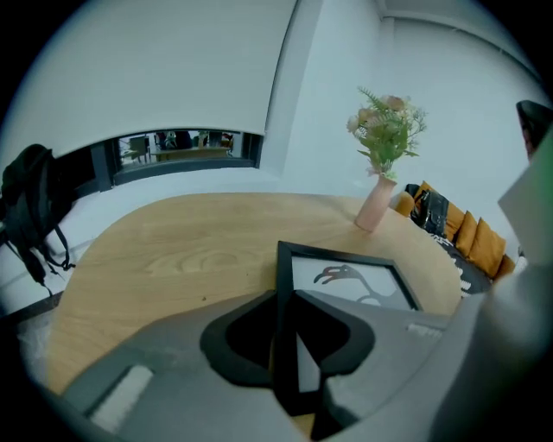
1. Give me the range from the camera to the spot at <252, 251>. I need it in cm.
about 16.5 centimeters
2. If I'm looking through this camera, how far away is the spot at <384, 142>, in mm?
about 201 millimeters
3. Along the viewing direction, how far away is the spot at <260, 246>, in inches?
about 6.9 inches
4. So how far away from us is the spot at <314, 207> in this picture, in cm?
about 32.8 centimeters
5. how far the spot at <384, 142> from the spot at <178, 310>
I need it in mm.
about 410 millimeters
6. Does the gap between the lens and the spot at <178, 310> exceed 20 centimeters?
no
